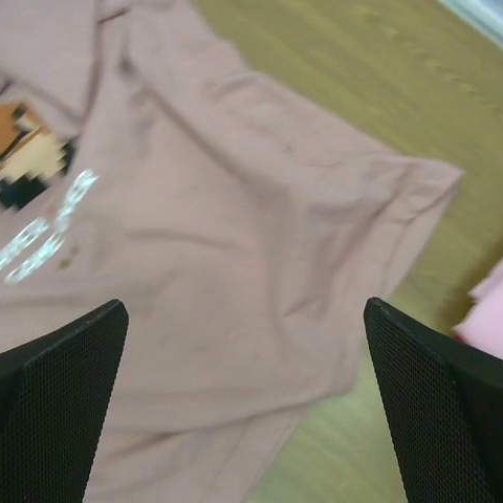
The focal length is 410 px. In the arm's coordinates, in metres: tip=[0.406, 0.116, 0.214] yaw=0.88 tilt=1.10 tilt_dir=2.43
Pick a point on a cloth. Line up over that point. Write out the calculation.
Cloth: pixel (218, 204)
Spot straight below the gripper: (244, 330)
Offset right in the picture: about -0.022 m
Offset up in the picture: about 0.109 m
Picture right, in the arm's axes = (cos(yaw), sin(yaw)) = (cos(0.88), sin(0.88)) = (0.637, 0.771)
Picture up, in the arm's axes = (-sin(yaw), cos(yaw)) = (-0.771, 0.637)
Move = offset right * picture right + offset up * picture up = -0.022 * (0.637, 0.771) + 0.109 * (-0.771, 0.637) = (-0.098, 0.052) m
Target = tip + move = (0.406, 0.116) + (-0.098, 0.052) = (0.308, 0.168) m
Length of the move = sqrt((-0.098)^2 + 0.052^2) = 0.111 m
Lined up already (within 0.02 m)? 0.111 >= 0.02, so no
